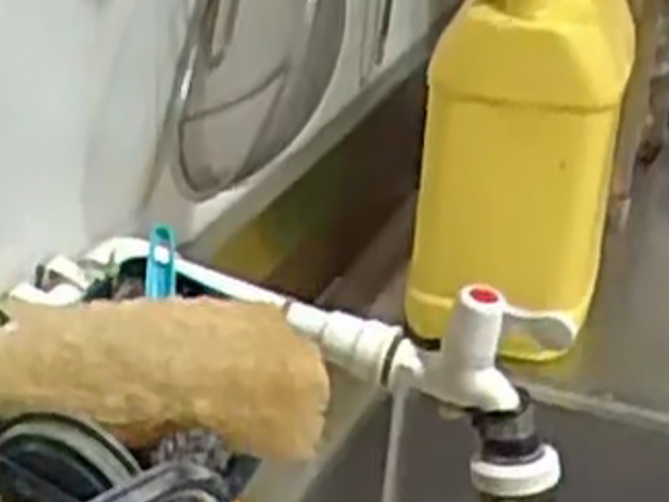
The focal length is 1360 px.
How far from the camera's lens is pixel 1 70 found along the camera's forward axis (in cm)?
64.3

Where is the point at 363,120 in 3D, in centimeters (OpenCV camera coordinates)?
(2.0, -9.7, 104.4)

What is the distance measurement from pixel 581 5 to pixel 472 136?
10.4 cm

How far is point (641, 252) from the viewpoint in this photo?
1281 mm

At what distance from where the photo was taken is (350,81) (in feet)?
3.848

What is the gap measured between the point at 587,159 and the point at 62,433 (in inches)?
19.13

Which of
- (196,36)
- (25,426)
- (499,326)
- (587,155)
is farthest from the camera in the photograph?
(587,155)

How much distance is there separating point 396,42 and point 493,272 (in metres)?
0.271

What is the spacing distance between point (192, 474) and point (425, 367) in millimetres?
204

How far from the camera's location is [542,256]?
0.983 metres

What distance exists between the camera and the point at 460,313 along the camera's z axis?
670 millimetres

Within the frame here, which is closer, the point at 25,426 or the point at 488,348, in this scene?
the point at 25,426

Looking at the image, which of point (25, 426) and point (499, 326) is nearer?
point (25, 426)

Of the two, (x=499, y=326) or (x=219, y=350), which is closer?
(x=219, y=350)

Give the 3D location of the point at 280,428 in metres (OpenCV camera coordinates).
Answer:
(-0.024, 0.080, 0.607)

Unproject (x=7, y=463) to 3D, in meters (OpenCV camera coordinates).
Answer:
(-0.146, 0.095, 0.591)

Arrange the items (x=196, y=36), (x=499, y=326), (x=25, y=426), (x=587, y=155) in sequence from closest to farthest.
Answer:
(x=25, y=426) → (x=499, y=326) → (x=196, y=36) → (x=587, y=155)

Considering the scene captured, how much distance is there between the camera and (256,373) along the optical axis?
0.587 metres

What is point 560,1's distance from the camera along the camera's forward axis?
2.923 feet

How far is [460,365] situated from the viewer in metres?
0.688

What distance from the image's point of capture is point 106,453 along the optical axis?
0.584 meters

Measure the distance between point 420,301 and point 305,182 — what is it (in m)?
0.122

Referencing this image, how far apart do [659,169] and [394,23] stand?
31.7cm
